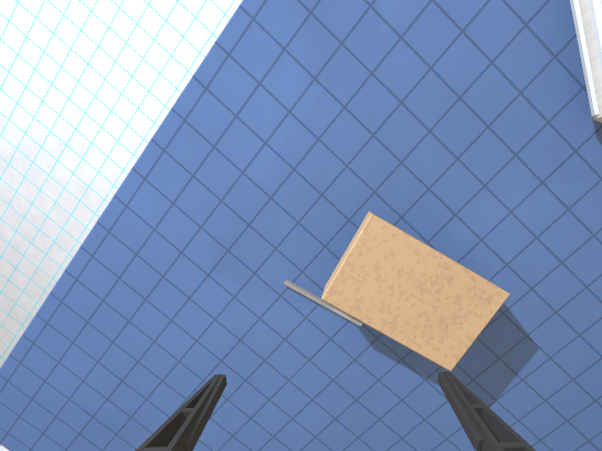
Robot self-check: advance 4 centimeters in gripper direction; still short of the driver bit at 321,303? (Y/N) Y
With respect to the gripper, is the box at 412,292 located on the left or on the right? Right
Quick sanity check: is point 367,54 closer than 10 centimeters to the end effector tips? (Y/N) N
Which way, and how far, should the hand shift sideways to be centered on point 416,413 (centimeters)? Right: 5.9 centimeters
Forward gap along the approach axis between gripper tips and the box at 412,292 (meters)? 0.039 meters
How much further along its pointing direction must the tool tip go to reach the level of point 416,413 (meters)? 0.062 meters
